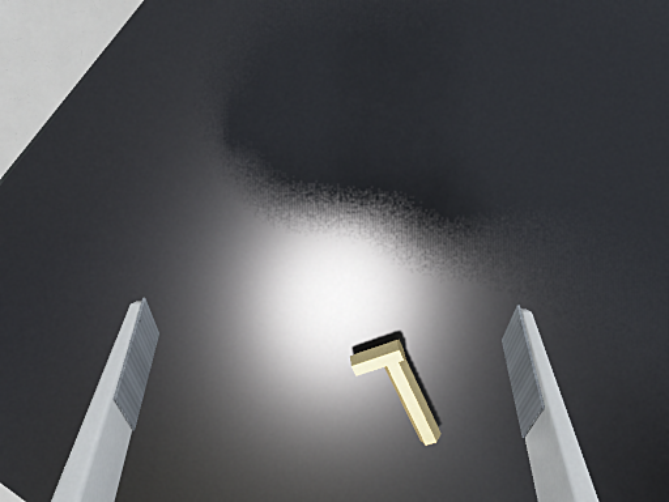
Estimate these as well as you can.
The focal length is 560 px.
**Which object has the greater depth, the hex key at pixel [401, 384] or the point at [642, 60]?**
hex key at pixel [401, 384]

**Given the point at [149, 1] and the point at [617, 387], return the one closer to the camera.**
point at [149, 1]

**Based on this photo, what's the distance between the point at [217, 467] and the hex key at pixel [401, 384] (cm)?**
9.3

